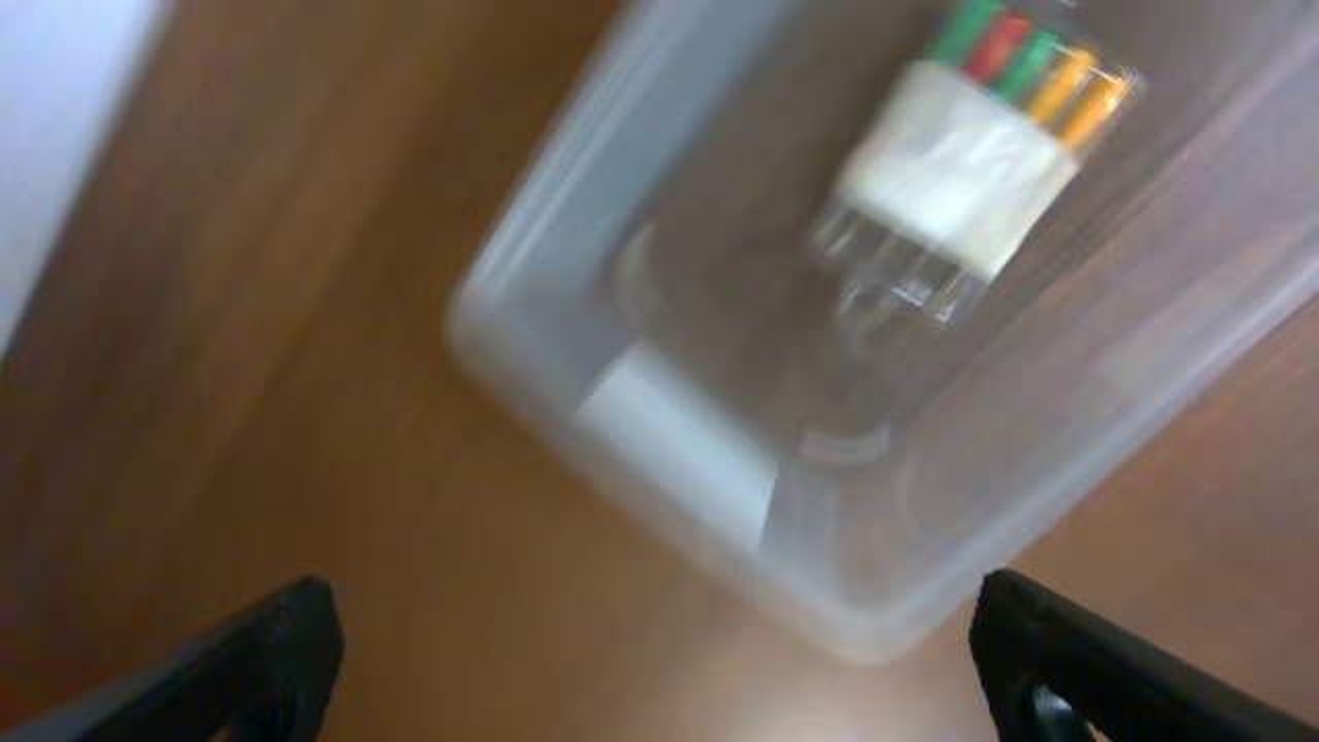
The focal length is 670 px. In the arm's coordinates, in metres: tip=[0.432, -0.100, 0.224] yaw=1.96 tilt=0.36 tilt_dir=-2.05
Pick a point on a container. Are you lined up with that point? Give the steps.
Container: at (850, 460)
Where the gripper would land: (775, 359)
Gap right in the image ≈ 0.036 m
Gap up in the image ≈ -0.047 m
Image right, in the arm's axes = (cos(yaw), sin(yaw)) = (cos(1.96), sin(1.96)) = (-0.379, 0.925)
Image up, in the arm's axes = (-sin(yaw), cos(yaw)) = (-0.925, -0.379)
Move = gap right × image right + gap up × image up = 0.036 × (-0.379, 0.925) + (-0.047) × (-0.925, -0.379) = (0.030, 0.051) m
New position = tip + move = (0.432, -0.100) + (0.030, 0.051) = (0.462, -0.049) m
Distance to move = √(0.030² + 0.051²) = 0.059 m
Lined up (within 0.02 m)? 0.059 ≥ 0.02, so no
